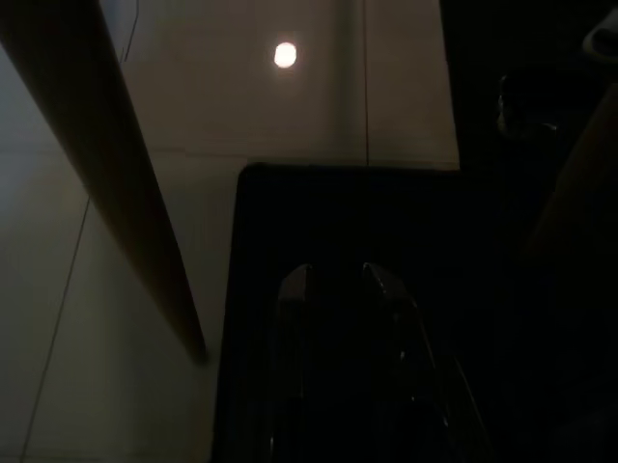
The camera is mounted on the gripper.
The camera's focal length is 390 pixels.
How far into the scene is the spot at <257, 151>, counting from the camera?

In camera coordinates, the spot at <257, 151> has a depth of 87.7 cm.

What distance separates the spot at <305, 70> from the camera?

Measured from the camera, the spot at <305, 70> is 97.3 cm away.

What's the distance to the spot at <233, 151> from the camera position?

The distance between the lens and the spot at <233, 151> is 87.6 cm.

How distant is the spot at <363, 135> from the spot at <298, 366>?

The segment joining the spot at <298, 366> and the spot at <363, 135> has a length of 87.4 cm.

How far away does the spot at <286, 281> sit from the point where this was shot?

The spot at <286, 281> has a depth from the camera of 9.6 cm.

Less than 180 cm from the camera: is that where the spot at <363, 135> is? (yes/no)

yes

